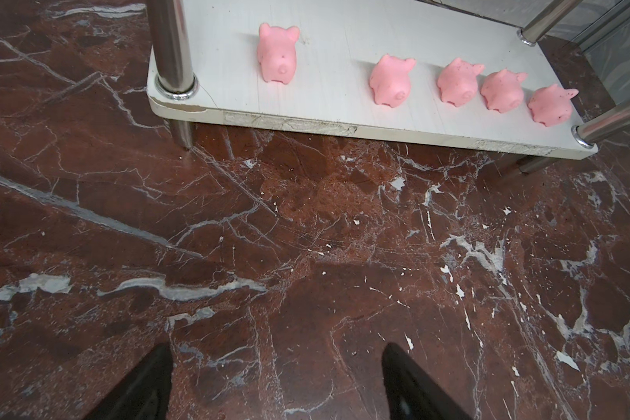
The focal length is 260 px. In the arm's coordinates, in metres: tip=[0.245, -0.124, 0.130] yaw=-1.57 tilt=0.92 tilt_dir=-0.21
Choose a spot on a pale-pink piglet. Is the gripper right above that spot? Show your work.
Pale-pink piglet: at (388, 79)
Where the gripper would land: (236, 349)
Gap right in the picture ≈ 0.109 m
Gap up in the picture ≈ 0.199 m
Picture right, in the arm's axes = (cos(yaw), sin(yaw)) = (cos(-1.57), sin(-1.57)) = (0.001, -1.000)
Picture up, in the arm's axes = (-sin(yaw), cos(yaw)) = (1.000, 0.001)
Move = gap right × picture right + gap up × picture up = 0.109 × (0.001, -1.000) + 0.199 × (1.000, 0.001) = (0.199, -0.109) m
Goal = tip + move = (0.245, -0.124) + (0.199, -0.109) = (0.444, -0.233) m
Distance to move = √(0.199² + (-0.109)²) = 0.227 m
Lined up (within 0.02 m)? 0.227 ≥ 0.02, so no
